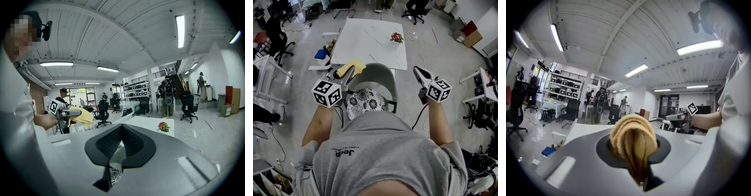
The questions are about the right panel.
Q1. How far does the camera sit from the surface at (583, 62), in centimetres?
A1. 229.0 centimetres from the camera.

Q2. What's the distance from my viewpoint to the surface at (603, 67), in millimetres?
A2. About 2771 millimetres.

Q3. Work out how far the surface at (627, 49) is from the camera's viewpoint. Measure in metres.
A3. Its depth is about 1.559 metres.

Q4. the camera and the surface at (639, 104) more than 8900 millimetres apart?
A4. no

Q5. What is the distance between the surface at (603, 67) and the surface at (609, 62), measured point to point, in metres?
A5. It's about 0.620 metres.

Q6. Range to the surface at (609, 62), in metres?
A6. Depth: 2.389 metres.

